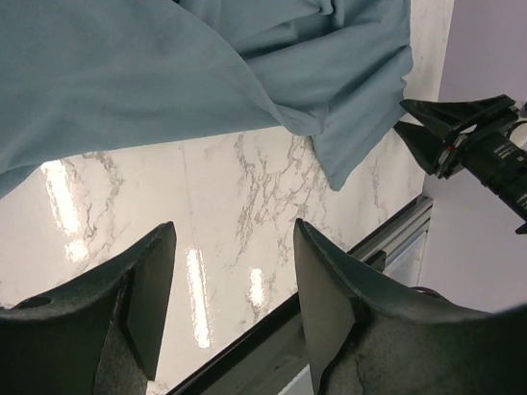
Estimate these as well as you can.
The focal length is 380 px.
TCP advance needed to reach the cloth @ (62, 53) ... 9.2 cm
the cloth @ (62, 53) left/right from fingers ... 8.6 cm left
